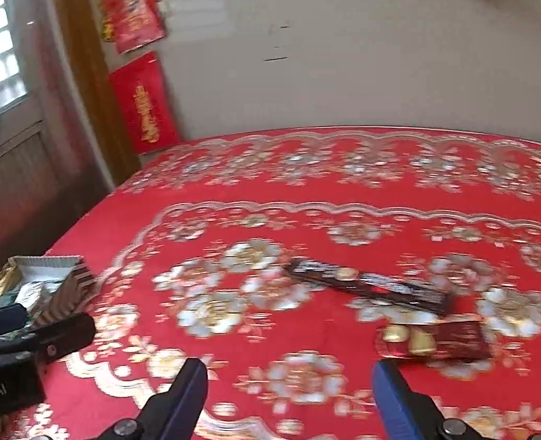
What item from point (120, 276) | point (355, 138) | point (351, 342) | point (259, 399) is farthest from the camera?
point (355, 138)

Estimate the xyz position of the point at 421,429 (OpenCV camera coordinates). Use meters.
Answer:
(0.040, 0.054, 0.064)

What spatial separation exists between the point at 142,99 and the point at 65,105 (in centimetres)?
21.0

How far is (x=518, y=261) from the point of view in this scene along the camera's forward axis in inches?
9.15

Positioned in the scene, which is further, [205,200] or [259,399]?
[205,200]

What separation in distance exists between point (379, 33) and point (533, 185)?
0.370 m

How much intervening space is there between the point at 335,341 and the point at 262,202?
0.752ft

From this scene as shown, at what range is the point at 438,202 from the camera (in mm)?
335

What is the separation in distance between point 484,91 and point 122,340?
0.670m

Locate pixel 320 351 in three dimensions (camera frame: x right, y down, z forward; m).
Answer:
(0.035, 0.092, 0.210)

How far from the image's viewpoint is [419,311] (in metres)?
0.216

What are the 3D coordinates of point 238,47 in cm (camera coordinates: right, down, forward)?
(-7.0, -36.7, 60.2)

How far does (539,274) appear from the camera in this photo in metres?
0.212

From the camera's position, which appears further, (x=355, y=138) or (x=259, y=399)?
(x=355, y=138)

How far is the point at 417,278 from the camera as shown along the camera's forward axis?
0.246 meters

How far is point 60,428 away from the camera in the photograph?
0.597ft

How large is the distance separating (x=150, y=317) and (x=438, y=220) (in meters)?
0.307

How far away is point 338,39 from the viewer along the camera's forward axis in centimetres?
52.9

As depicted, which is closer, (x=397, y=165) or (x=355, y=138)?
(x=397, y=165)

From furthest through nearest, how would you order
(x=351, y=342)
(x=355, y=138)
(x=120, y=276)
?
(x=355, y=138)
(x=120, y=276)
(x=351, y=342)

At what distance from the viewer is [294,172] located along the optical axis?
465 mm

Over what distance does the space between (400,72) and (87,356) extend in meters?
0.636

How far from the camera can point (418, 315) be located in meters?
0.214
